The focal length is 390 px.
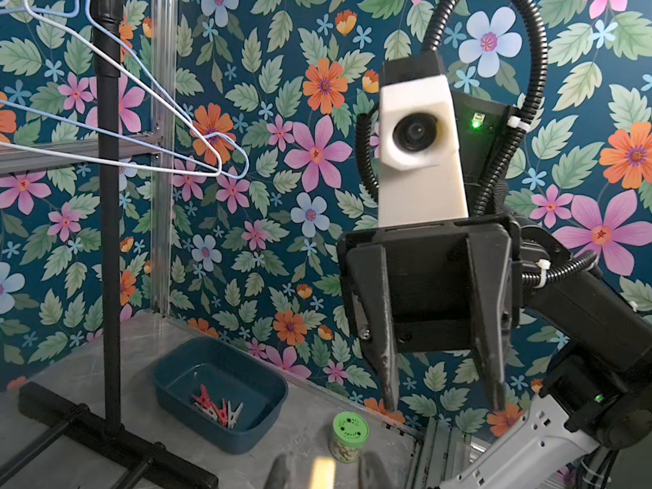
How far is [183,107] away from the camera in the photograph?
2.803 ft

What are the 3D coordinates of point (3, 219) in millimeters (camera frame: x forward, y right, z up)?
(648, -524, 37)

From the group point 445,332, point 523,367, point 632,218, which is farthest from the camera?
point 523,367

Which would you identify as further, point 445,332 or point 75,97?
point 75,97

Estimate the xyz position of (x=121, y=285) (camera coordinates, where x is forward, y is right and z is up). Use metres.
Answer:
(0.927, -0.479, -0.090)

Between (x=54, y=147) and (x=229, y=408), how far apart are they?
0.533 meters

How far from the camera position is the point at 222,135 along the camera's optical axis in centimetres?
81.5

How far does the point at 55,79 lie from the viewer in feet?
2.127

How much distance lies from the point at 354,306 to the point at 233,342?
85.3cm

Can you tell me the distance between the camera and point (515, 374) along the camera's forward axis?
0.739 metres

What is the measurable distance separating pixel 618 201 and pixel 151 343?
94.8 cm

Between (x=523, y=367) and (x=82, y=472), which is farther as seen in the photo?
(x=523, y=367)

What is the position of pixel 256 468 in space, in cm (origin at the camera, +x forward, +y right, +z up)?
(67.8, -12.1, -36.7)

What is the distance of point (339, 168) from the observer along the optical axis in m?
0.752

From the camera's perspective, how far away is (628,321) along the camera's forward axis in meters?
0.381

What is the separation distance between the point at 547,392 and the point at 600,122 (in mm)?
373

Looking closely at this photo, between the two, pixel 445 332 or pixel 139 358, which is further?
pixel 139 358

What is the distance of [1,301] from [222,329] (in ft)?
1.504

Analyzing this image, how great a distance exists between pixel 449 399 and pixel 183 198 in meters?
0.734

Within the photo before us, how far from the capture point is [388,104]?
0.189 m

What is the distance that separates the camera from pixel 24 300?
0.721 meters

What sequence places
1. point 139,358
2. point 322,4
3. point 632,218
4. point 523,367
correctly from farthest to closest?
point 139,358, point 523,367, point 322,4, point 632,218

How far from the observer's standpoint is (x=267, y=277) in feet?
2.975
